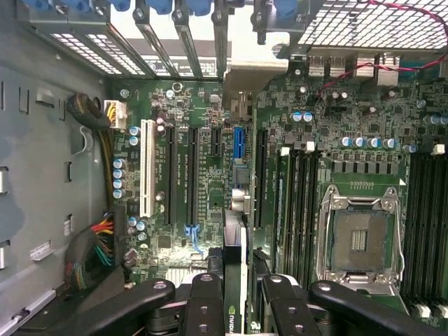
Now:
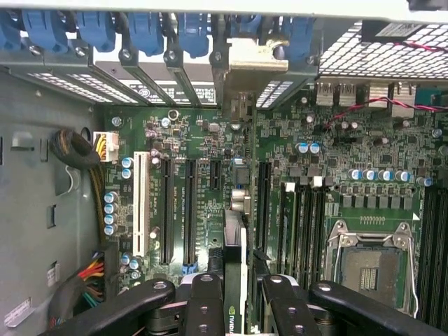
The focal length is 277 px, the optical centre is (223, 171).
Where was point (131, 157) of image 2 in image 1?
[138, 126]
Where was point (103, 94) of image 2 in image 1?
[114, 63]
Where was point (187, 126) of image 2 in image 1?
[189, 97]
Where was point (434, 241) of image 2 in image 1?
[419, 205]
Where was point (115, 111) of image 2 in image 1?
[123, 84]
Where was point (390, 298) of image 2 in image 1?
[379, 258]
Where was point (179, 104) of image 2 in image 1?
[183, 77]
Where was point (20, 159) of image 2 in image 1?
[43, 113]
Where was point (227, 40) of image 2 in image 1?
[227, 0]
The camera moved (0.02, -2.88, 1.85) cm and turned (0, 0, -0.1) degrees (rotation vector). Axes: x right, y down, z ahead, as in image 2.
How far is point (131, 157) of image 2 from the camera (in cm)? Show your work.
Same point in image 1: (138, 126)
Lens distortion: small
Without the rotation = (138, 126) rotated by (0, 0, 0.1) degrees = (138, 126)
Parallax in y = 126 − 157 = -31 px
Pixels from centre = 126 − 171 = -45 px
Depth = (focal length × move down − pixels from centre × move ahead) / parallax = (277 × (-2.88) − (-45) × 1.85) / (-31) = (-797.76 − (-83.25)) / (-31) = -714.51 / (-31) = 23.0 cm
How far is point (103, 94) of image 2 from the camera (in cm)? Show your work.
Same point in image 1: (114, 63)
Lens distortion: small
Without the rotation = (114, 63) rotated by (0, 0, 0.1) degrees = (114, 63)
Parallax in y = 63 − 94 = -31 px
Pixels from centre = 63 − 171 = -108 px
Depth = (focal length × move down − pixels from centre × move ahead) / parallax = (277 × (-2.88) − (-108) × 1.85) / (-31) = (-797.76 − (-199.8)) / (-31) = -597.96 / (-31) = 19.3 cm
